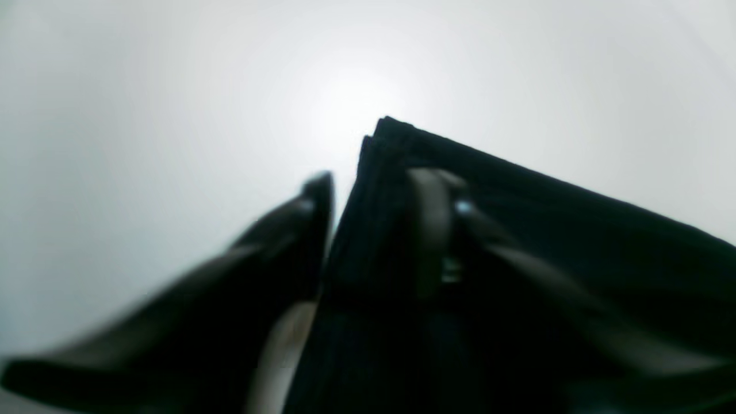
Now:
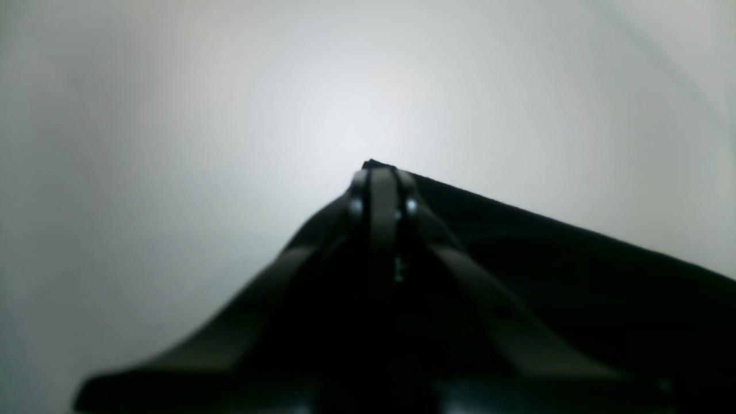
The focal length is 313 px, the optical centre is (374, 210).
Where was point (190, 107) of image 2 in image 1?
[189, 59]
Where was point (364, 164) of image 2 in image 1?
[378, 124]
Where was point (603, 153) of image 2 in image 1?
[635, 119]
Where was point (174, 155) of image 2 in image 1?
[172, 110]
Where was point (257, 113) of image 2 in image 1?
[263, 66]
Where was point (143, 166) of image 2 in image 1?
[139, 121]
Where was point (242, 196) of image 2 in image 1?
[247, 156]
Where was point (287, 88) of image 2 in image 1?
[294, 40]
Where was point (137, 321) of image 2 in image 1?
[135, 285]
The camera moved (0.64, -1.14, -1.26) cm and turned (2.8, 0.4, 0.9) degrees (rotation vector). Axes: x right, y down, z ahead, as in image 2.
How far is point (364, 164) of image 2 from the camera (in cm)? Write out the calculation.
Same point in image 1: (378, 124)
Lens distortion: small
Corrected for the turn = (378, 124) rotated by (-2.8, -0.4, -0.9) degrees = (375, 140)
Shift in y = 140 - 164 = -24 px
Pixels from centre = 140 - 210 = -70 px
Depth = (focal length * move down - pixels from centre * move ahead) / shift = (313 * (-1.14) - (-70) * (-1.26)) / (-24) = (-356.82 - 88.2) / (-24) = -445.02 / (-24) = 18.5 cm
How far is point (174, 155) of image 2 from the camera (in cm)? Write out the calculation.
Same point in image 1: (172, 110)
Lens distortion: small
Corrected for the turn = (172, 110) rotated by (-2.8, -0.4, -0.9) degrees = (170, 129)
Shift in y = 129 - 155 = -26 px
Pixels from centre = 129 - 210 = -81 px
Depth = (focal length * move down - pixels from centre * move ahead) / shift = (313 * (-1.14) - (-81) * (-1.26)) / (-26) = (-356.82 - 102.06) / (-26) = -458.88 / (-26) = 17.6 cm
